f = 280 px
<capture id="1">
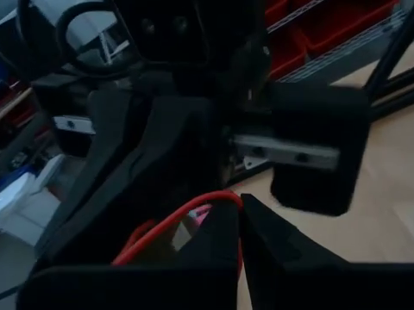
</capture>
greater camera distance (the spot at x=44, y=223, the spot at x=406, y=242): The spot at x=44, y=223.
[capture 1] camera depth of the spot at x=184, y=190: 13 centimetres.
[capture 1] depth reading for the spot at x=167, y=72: 15 centimetres.
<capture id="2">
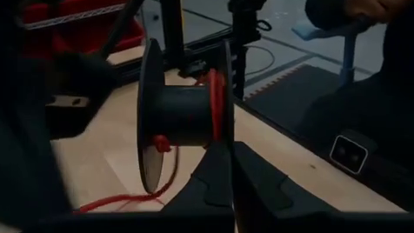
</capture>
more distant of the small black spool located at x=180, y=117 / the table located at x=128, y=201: The table.
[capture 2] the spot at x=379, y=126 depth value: 63 centimetres.
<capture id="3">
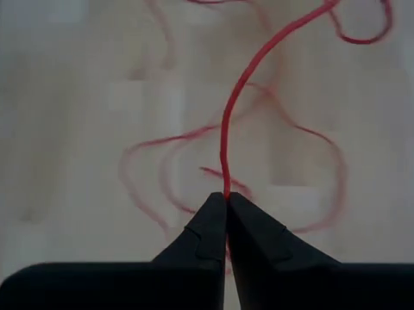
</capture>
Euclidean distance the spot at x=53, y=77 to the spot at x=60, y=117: 5 centimetres.
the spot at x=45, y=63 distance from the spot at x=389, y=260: 39 centimetres.
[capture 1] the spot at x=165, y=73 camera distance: 15 centimetres.
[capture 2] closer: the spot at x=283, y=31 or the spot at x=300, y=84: The spot at x=300, y=84.
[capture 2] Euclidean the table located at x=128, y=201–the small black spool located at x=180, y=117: 28 centimetres.
